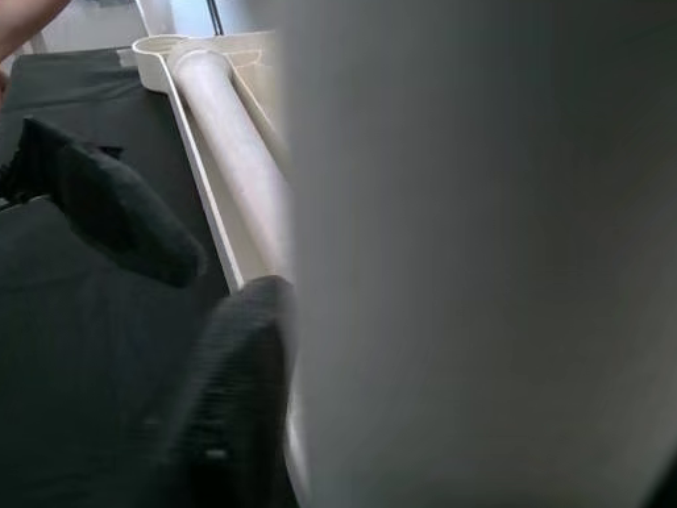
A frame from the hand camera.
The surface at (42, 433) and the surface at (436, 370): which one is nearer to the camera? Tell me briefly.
The surface at (436, 370), it seems.
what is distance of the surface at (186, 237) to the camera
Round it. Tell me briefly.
Roughly 16 centimeters from the viewpoint.
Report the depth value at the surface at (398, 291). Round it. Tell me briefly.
Approximately 6 centimeters.
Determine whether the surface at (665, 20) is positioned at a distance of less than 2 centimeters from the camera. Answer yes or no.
no
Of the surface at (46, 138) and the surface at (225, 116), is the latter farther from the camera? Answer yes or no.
yes
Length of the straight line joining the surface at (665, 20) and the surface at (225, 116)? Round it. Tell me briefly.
Roughly 34 centimeters.
